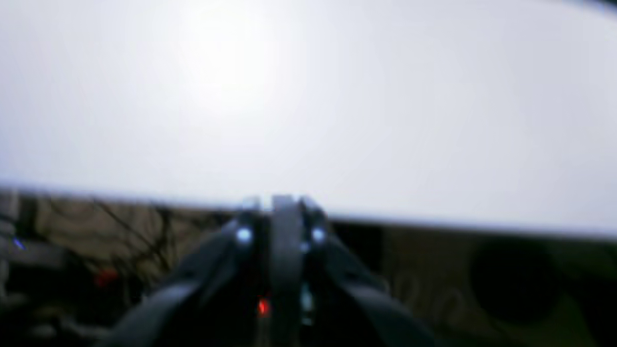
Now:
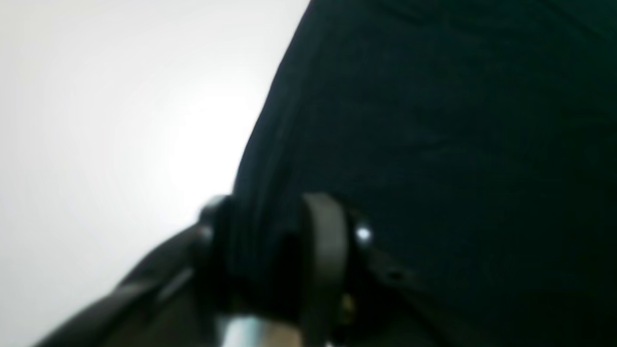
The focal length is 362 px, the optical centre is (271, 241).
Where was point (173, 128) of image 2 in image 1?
out of view
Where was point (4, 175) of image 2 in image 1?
out of view
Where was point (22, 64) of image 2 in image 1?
out of view
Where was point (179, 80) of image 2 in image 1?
out of view
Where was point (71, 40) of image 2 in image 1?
out of view
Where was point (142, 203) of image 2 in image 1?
out of view
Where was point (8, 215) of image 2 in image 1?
out of view
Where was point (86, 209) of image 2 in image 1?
out of view
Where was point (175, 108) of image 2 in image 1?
out of view
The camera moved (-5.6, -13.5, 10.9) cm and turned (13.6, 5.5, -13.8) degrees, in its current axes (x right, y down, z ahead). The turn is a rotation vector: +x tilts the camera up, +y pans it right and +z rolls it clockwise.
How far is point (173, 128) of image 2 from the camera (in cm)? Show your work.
Same point in image 1: out of view, so can't triangulate
Estimated depth: about 12.7 cm
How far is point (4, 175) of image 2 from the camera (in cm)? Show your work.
Same point in image 1: out of view, so can't triangulate
Estimated depth: about 11.2 cm
